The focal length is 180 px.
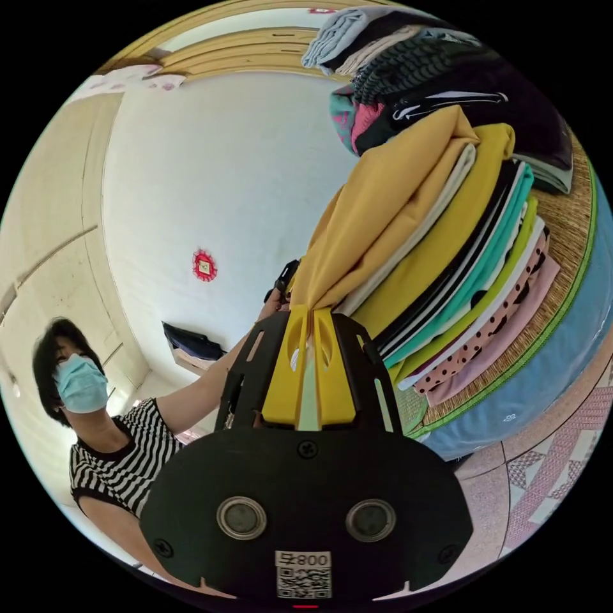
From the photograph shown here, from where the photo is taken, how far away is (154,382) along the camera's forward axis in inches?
117.15
